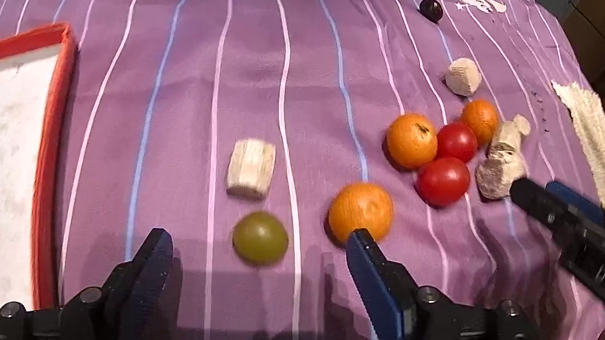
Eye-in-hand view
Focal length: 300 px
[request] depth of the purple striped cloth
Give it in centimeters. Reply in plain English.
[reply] From where the picture was taken, the purple striped cloth is about 22.3 cm away.
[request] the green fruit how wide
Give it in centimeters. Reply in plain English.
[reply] Side to side, the width of the green fruit is about 2.7 cm.
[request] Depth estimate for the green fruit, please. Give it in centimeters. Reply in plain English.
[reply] The green fruit sits 13.5 cm from the camera.
